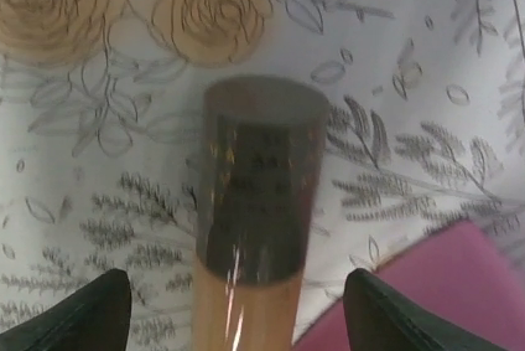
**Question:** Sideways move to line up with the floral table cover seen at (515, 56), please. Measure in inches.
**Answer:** right: 3.0 inches

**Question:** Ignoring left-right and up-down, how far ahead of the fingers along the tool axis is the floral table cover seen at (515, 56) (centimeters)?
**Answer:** 4.4 centimeters

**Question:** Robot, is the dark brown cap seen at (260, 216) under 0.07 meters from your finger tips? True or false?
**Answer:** true

